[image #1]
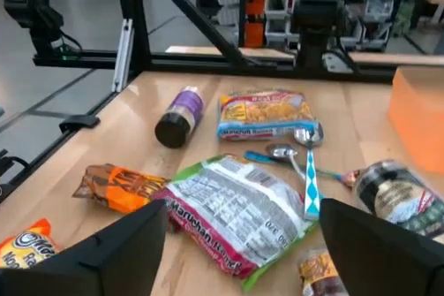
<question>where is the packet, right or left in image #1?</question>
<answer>Left.</answer>
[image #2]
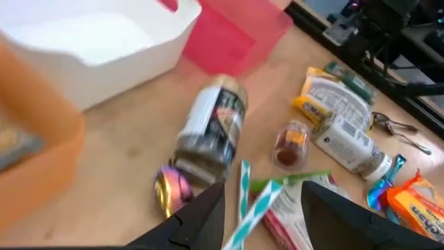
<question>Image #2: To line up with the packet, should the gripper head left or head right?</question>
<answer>Right.</answer>
